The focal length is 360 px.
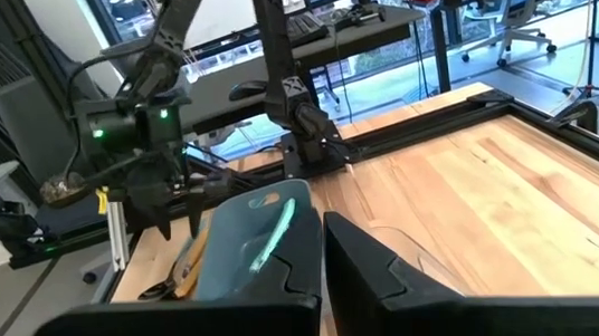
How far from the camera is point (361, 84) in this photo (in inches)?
139.45

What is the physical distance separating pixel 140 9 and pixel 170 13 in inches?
129.76

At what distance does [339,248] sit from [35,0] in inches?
147.77

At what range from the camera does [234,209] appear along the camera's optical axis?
52.8 centimetres

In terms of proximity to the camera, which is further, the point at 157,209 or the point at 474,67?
the point at 474,67

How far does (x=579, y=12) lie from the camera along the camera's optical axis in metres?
3.328

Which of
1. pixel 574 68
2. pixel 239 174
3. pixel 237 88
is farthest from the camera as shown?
pixel 574 68

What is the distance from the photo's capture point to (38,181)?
71.06 inches

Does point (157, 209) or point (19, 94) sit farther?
point (19, 94)

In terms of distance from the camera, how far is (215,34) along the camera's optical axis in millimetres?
3035

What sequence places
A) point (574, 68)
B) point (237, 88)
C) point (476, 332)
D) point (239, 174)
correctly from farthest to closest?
point (574, 68) → point (237, 88) → point (239, 174) → point (476, 332)

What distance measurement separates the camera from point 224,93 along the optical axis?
1199mm

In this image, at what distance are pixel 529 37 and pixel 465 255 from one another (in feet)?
11.268

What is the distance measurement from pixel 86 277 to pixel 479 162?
7.482ft

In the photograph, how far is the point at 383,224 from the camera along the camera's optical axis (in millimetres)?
510

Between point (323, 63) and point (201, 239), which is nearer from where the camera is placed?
point (201, 239)

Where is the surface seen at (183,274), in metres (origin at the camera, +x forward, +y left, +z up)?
(0.547, 0.175, -0.161)

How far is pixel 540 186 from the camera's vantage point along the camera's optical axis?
480 mm

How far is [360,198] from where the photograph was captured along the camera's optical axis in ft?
1.904

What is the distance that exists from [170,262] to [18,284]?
2419 millimetres

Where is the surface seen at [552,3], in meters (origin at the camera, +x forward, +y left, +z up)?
(3.344, -2.359, 1.532)

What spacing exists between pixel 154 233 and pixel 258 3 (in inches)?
17.71

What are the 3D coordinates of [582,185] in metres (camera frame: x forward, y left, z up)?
(0.459, -0.359, -0.023)
